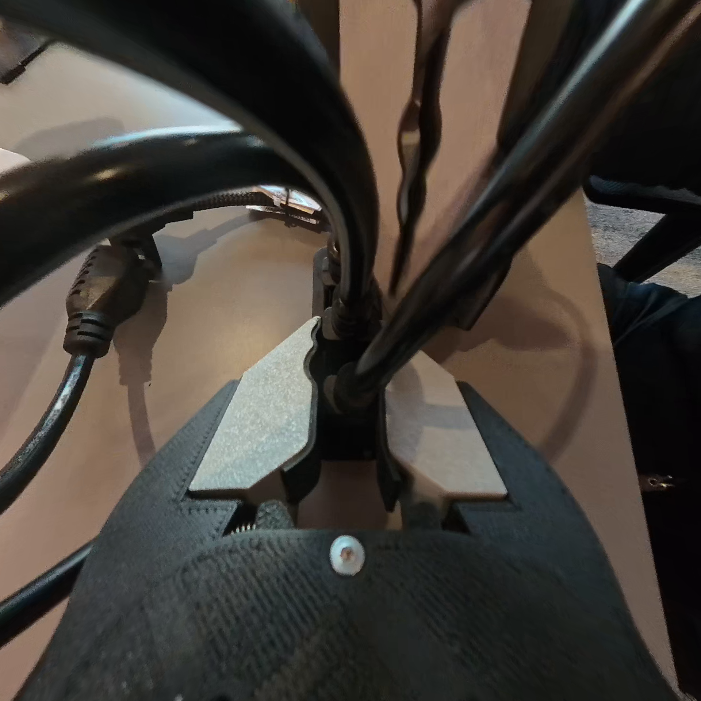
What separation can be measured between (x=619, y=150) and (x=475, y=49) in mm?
229

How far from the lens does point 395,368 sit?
0.06 meters

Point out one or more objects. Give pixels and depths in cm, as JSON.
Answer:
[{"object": "black plug", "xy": [355, 386], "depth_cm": 7.9}]

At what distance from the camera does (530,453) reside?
0.07 meters

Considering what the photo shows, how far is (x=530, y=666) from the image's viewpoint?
39 millimetres

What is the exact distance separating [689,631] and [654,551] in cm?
7.2

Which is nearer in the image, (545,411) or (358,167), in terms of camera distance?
(358,167)

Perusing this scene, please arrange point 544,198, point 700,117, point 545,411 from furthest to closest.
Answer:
point 700,117 > point 545,411 > point 544,198

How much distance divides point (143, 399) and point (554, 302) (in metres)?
0.26

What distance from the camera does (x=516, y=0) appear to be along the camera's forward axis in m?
0.09

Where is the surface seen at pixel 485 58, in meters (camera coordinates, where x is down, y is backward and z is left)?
(-0.095, -0.096, -0.044)

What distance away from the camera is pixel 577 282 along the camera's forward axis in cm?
19.8

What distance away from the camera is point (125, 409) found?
0.16 m

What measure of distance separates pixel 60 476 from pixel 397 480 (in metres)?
0.18

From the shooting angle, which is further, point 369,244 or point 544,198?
point 369,244

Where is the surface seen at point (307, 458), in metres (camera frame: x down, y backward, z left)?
(0.026, -0.071, 0.010)

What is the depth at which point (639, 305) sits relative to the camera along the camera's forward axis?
0.36 metres

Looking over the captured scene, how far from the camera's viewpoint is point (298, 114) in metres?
0.04
